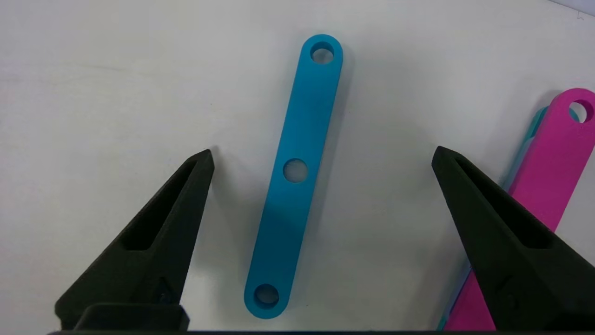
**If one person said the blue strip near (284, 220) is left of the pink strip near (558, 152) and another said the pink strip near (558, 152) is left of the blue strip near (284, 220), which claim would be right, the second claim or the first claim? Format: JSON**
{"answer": "the first claim"}

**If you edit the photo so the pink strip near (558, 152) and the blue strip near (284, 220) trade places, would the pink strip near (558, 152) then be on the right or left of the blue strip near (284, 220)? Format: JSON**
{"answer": "left"}

